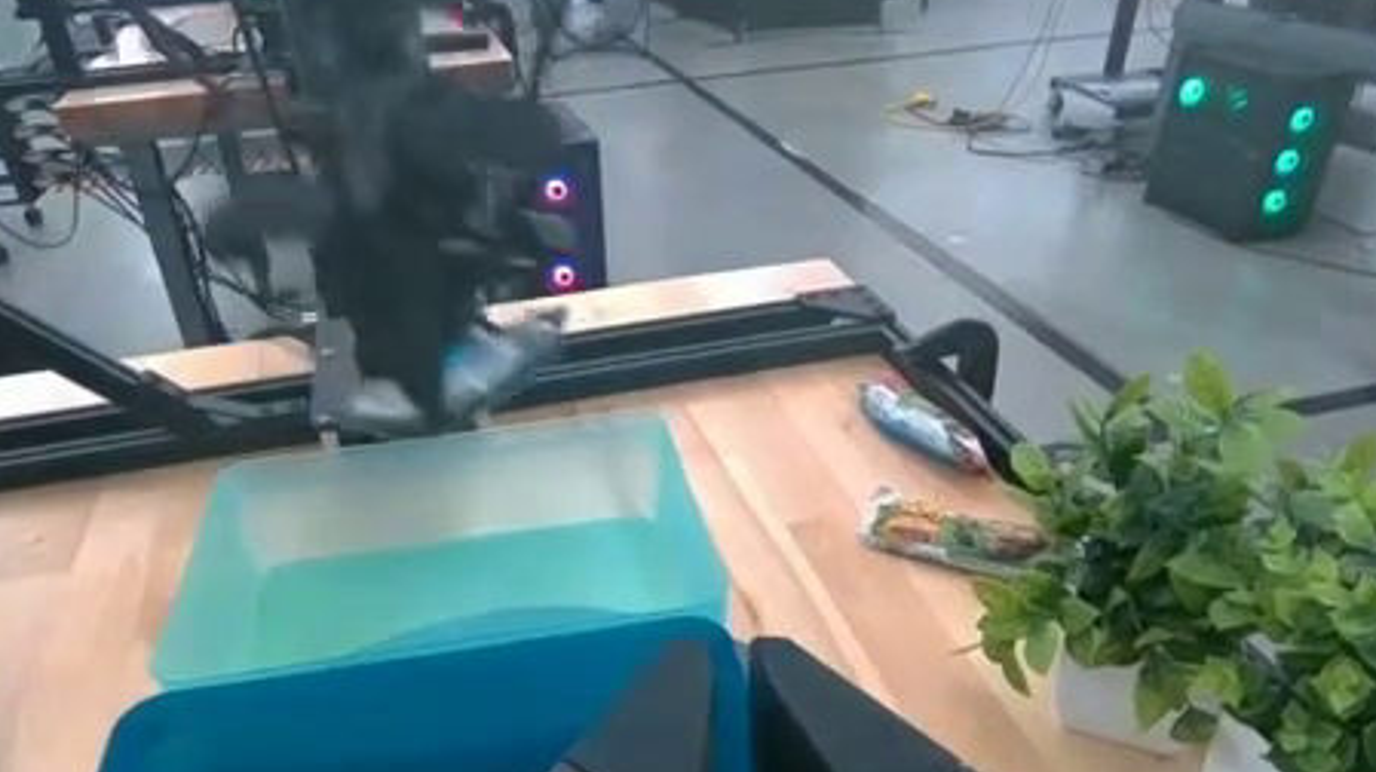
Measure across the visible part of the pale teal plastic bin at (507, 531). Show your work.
Actual size ≈ 25.2 cm
Edge pixels: (186, 574), (701, 515)
Apparent size = √((701 − 186)² + (574 − 515)²) = 518 px
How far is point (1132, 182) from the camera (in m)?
3.635
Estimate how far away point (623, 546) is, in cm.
58.5
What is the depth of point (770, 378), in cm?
74.7
